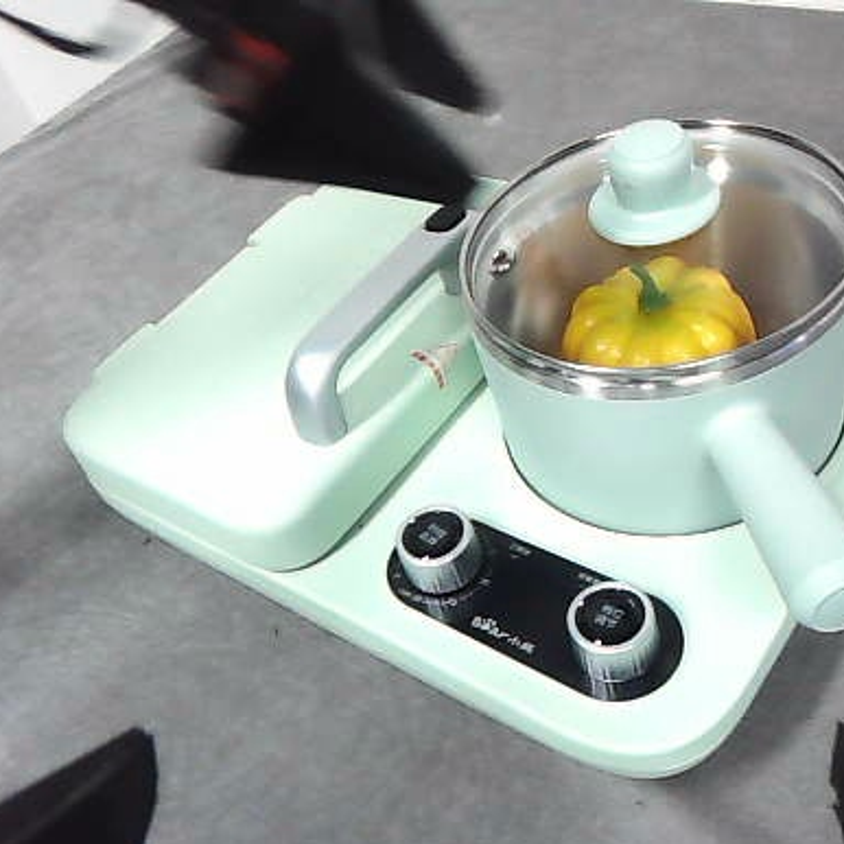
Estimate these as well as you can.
### By how much, and which way, is the steamer @ (650, 449) off to the side of the gripper (m)? Roughly is fine.
right by 0.06 m

### which direction should the robot hand go, and how much, to face the lid @ (659, 180) straight on
Measure in m. Roughly is fine.
right by 0.06 m, up by 0.06 m

### how much sideways and how much vertical for the gripper to target the yellow pumpkin @ (659, 315)
Measure in m. Roughly is fine.
right by 0.07 m, up by 0.00 m

### What's the approach-axis offset to the steamer @ (650, 449) from the fingertips (m)? Roughly is fine.
about 0.25 m

### Tell me how much farther the gripper must advance to line up with the lid @ (659, 180). Measure in m. Roughly is fine.
about 0.26 m

### How far should I advance the hand so its fingertips are level with the yellow pumpkin @ (659, 315) (m)? Roughly is fine.
about 0.31 m

